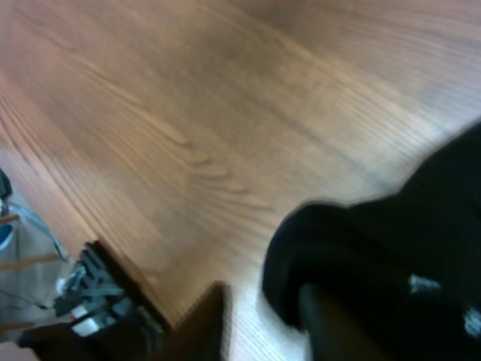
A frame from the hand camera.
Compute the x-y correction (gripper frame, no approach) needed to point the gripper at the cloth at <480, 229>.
The gripper should go 17.7 centimetres to the right and 7.7 centimetres down.
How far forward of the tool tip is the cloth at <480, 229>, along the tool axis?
Still 15.5 centimetres.
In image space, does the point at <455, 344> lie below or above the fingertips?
In the image, the point at <455, 344> is below the fingertips.
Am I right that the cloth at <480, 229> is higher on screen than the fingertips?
Yes.
